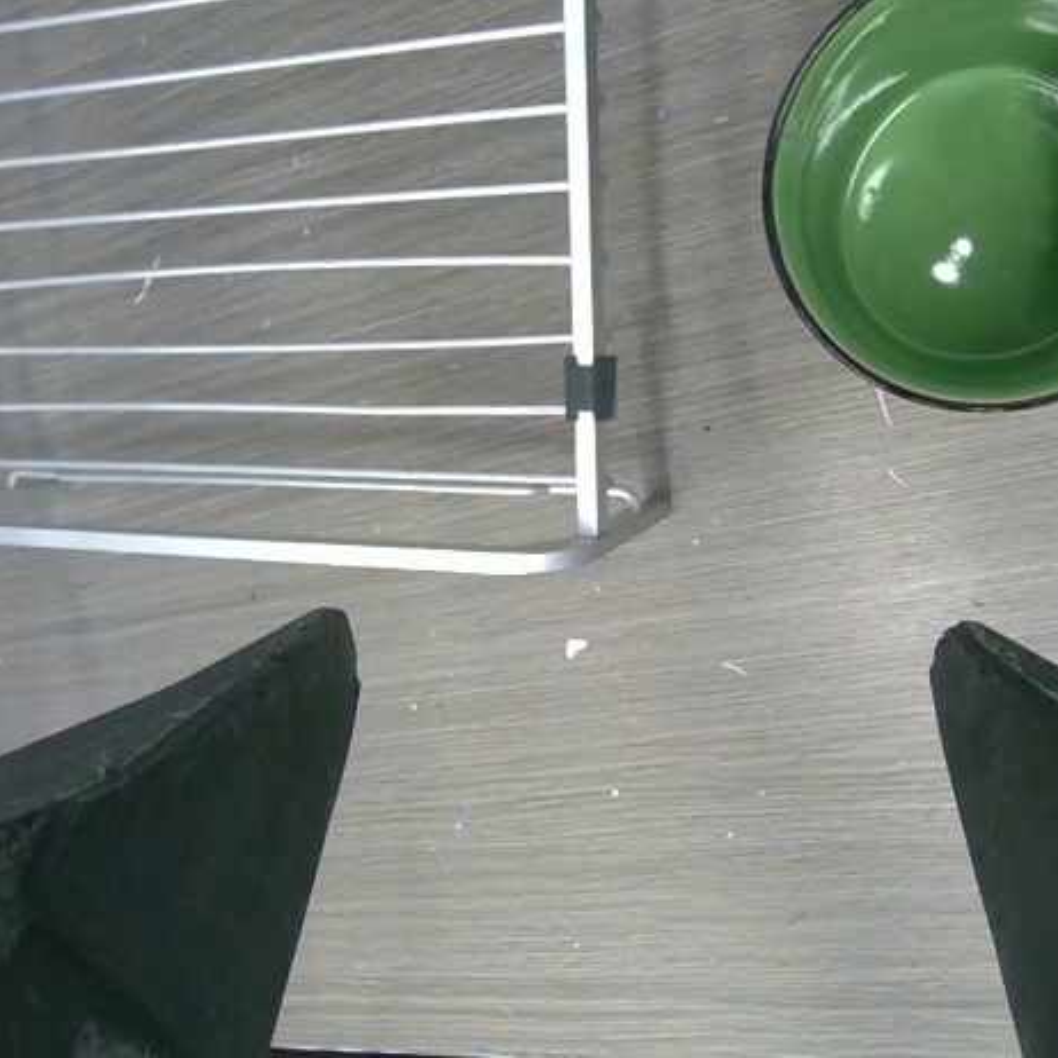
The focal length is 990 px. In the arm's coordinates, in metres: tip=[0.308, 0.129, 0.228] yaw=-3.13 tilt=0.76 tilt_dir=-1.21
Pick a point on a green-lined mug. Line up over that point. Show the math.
Green-lined mug: pixel (999, 182)
Where the gripper would land: (837, 474)
Gap right in the image: about 0.050 m
Gap up in the image: about 0.095 m
Image right, in the arm's axes = (cos(yaw), sin(yaw)) = (cos(-3.13), sin(-3.13)) = (-1.000, -0.012)
Image up, in the arm's axes = (-sin(yaw), cos(yaw)) = (0.012, -1.000)
Move = gap right * image right + gap up * image up = 0.050 * (-1.000, -0.012) + 0.095 * (0.012, -1.000) = (-0.049, -0.096) m
Goal = tip + move = (0.308, 0.129) + (-0.049, -0.096) = (0.259, 0.033) m
Length of the move = sqrt((-0.049)^2 + (-0.096)^2) = 0.108 m
Lined up already (within 0.02 m)? 0.108 >= 0.02, so no
